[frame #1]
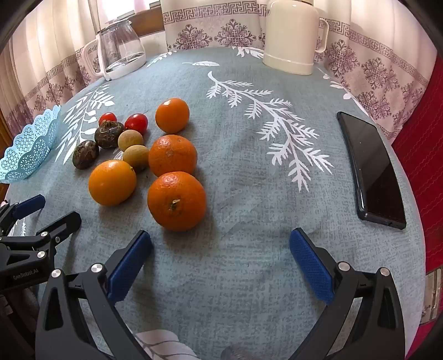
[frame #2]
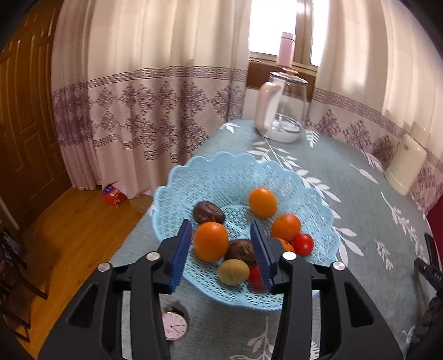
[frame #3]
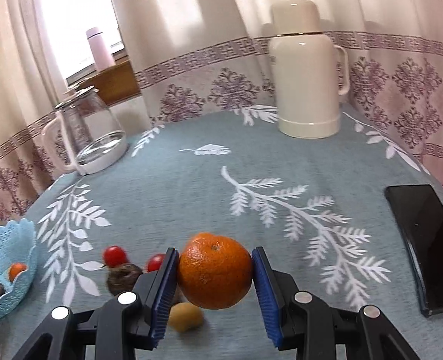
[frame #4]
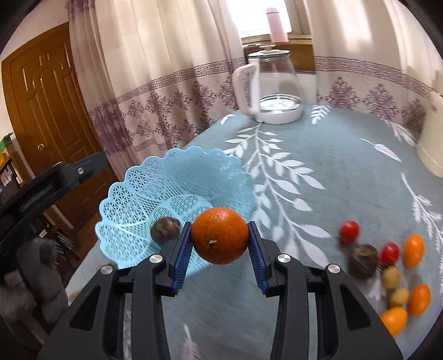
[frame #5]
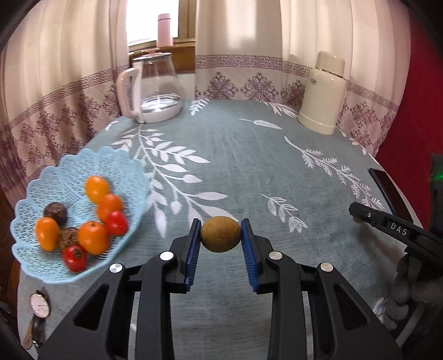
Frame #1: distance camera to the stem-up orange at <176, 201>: 95mm
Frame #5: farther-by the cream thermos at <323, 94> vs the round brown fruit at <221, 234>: 251mm
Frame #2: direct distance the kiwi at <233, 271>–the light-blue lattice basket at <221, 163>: 157mm
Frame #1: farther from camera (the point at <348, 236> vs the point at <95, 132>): the point at <95, 132>
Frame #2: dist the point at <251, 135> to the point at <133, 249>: 396mm
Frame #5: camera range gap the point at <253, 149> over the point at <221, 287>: 180mm
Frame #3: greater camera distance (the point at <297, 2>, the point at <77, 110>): the point at <77, 110>
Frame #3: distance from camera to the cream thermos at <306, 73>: 334mm
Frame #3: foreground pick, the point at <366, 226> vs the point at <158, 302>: the point at <158, 302>
